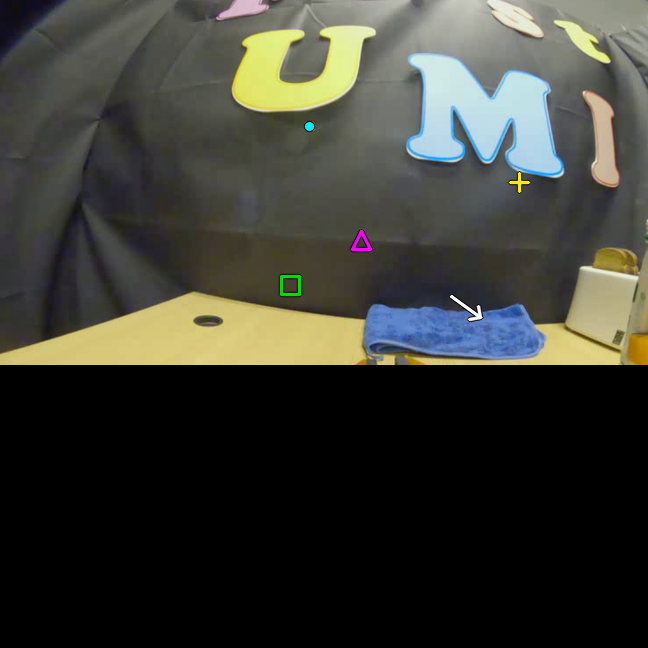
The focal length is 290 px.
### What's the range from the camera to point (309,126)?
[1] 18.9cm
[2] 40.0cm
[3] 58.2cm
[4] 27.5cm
[3]

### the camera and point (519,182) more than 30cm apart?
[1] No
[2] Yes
[2]

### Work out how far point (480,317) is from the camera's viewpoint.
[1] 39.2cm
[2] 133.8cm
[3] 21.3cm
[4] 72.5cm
[1]

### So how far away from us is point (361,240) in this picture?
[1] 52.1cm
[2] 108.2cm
[1]

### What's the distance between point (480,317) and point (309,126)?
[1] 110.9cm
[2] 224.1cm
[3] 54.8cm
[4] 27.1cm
[3]

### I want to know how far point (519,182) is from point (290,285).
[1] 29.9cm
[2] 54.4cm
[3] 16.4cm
[2]

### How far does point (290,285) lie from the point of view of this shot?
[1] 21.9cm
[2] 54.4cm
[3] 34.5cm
[2]

